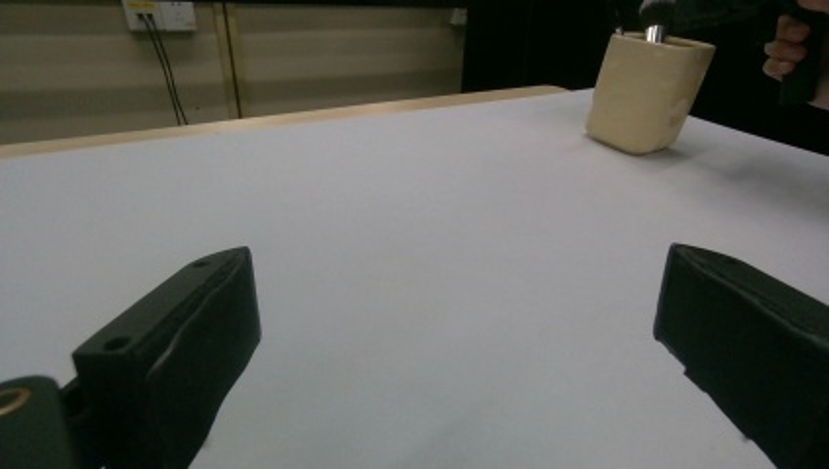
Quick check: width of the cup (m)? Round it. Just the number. 0.10
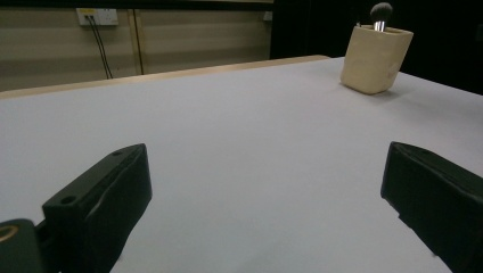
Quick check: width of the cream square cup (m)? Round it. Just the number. 0.10
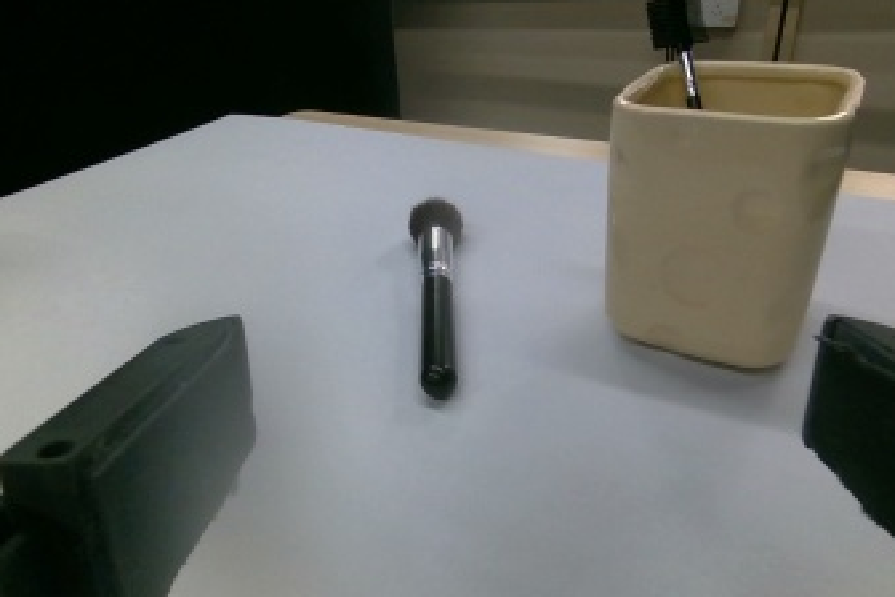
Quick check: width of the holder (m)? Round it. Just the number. 0.08
